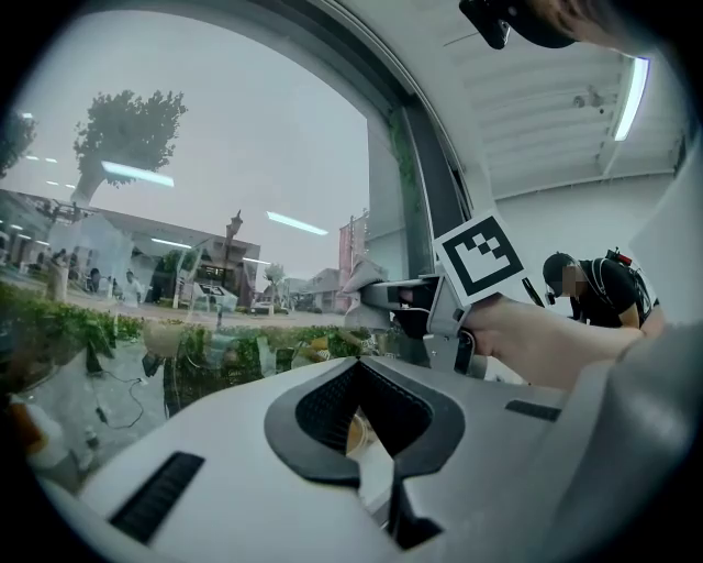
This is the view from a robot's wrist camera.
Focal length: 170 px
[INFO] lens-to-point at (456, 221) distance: 494 millimetres.
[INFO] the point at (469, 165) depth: 1200 millimetres.
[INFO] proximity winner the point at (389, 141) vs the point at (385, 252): The point at (385, 252).
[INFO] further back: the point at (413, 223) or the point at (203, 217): The point at (413, 223).
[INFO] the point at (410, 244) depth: 595 millimetres.
